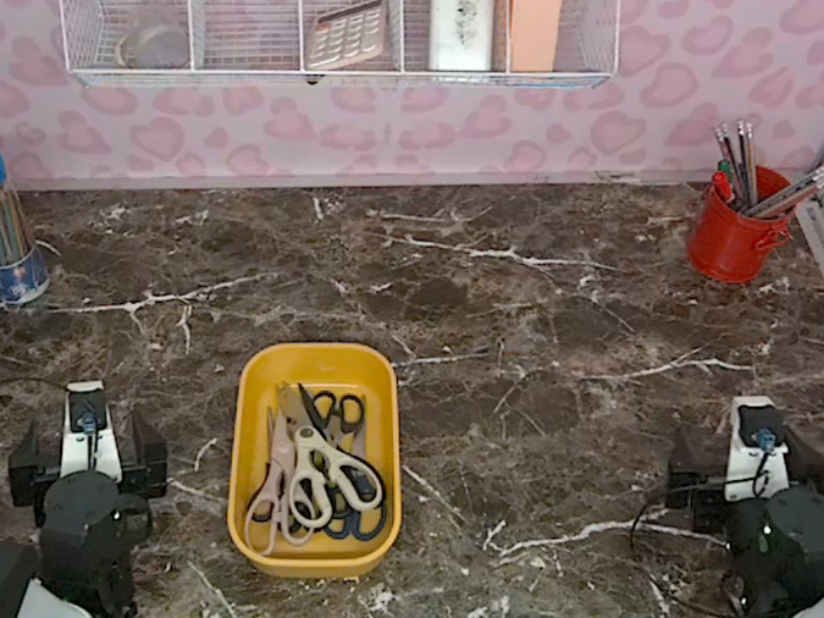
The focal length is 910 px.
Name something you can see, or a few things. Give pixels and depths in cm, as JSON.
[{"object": "pink calculator", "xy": [347, 34], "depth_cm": 96.0}, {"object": "blue lid pencil tube", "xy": [17, 269], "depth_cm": 108.1}, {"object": "red pen cup", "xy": [729, 239], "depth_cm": 110.7}]
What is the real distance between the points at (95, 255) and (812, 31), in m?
0.922
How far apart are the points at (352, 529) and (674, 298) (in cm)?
49.0
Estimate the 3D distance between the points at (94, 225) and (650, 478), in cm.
74.0
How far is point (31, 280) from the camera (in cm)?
110.6
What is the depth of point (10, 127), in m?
1.213
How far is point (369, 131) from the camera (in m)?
1.218
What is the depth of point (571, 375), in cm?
103.9
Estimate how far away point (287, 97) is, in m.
1.174
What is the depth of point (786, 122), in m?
1.212
